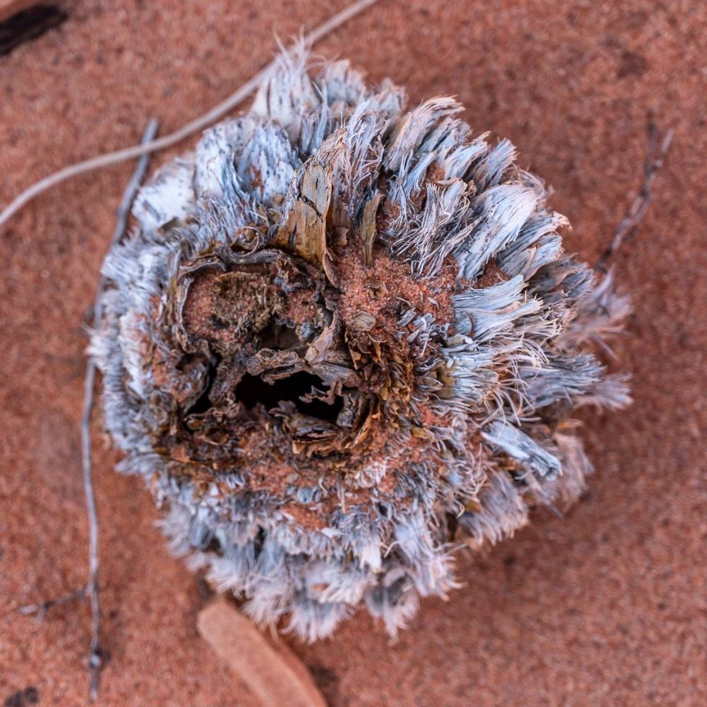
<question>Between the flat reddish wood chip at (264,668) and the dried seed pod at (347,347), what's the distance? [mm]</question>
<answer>63 mm</answer>
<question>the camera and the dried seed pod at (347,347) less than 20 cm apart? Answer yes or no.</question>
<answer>Yes</answer>
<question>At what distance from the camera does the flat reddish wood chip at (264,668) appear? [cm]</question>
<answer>14.5 cm</answer>
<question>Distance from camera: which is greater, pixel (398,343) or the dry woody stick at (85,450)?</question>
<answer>The dry woody stick at (85,450)</answer>
